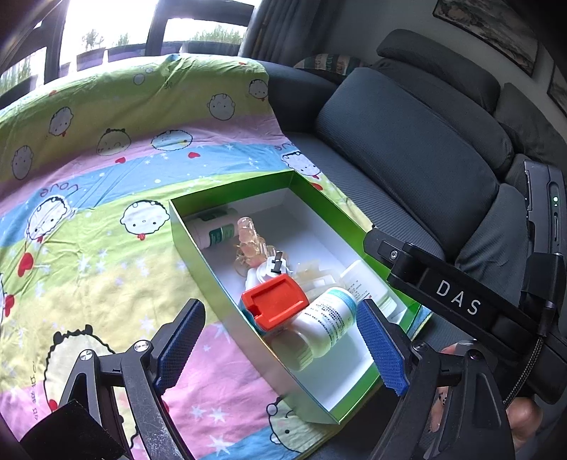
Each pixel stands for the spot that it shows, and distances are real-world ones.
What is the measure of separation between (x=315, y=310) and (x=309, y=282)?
53mm

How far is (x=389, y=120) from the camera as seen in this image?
0.561 metres

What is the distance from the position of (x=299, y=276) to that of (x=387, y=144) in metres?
0.564

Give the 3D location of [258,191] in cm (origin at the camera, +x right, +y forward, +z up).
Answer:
(-3.3, 31.5, 7.5)

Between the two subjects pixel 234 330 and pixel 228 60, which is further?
pixel 228 60

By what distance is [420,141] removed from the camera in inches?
20.73

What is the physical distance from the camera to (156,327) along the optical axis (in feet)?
0.639

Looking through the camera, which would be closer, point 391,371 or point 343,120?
point 391,371

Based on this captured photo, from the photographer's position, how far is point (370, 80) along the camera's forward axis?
57.0cm

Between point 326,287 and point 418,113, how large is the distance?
2.215 ft

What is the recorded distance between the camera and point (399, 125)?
549 mm

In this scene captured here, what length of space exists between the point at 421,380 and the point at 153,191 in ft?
1.288

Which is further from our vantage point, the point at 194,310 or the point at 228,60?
the point at 228,60

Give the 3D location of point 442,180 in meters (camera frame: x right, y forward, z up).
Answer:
(0.488, 0.509, 0.187)

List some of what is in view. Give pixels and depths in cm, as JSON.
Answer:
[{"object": "teal-banded white bottle", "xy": [329, 318], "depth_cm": 20.2}, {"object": "orange-capped container", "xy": [275, 306], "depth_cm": 16.4}, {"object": "green box", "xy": [198, 254], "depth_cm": 18.9}, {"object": "cartoon-print sheet", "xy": [107, 177], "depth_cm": 30.4}]

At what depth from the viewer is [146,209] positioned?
0.289 meters

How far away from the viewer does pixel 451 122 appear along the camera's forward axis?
0.507 m

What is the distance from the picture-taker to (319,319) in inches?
7.83
